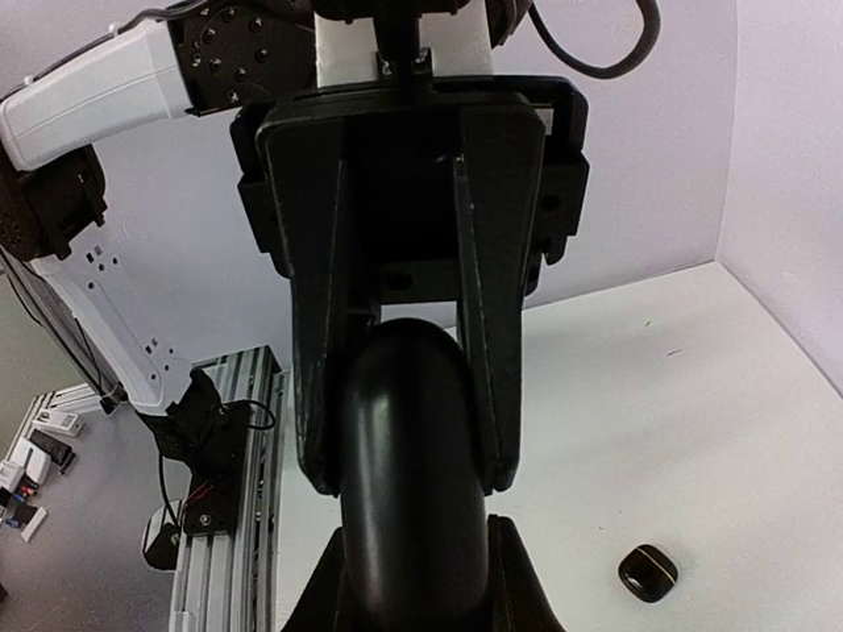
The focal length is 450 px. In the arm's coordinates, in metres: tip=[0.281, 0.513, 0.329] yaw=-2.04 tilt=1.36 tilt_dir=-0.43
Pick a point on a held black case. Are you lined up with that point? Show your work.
Held black case: pixel (408, 436)
Going straight down, the gripper lands at: (409, 547)
Offset right in the picture ~ 0.008 m
Offset up in the picture ~ 0.002 m
Picture right, in the arm's axes = (cos(yaw), sin(yaw)) = (cos(-2.04), sin(-2.04)) = (-0.452, -0.892)
Picture up, in the arm's axes = (-sin(yaw), cos(yaw)) = (0.892, -0.452)
Move = offset right * picture right + offset up * picture up = 0.008 * (-0.452, -0.892) + 0.002 * (0.892, -0.452) = (-0.002, -0.008) m
Goal = tip + move = (0.281, 0.513) + (-0.002, -0.008) = (0.279, 0.505) m
Distance to move = sqrt((-0.002)**2 + (-0.008)**2) = 0.008 m
Lined up (within 0.02 m)? 0.008 < 0.02, so yes
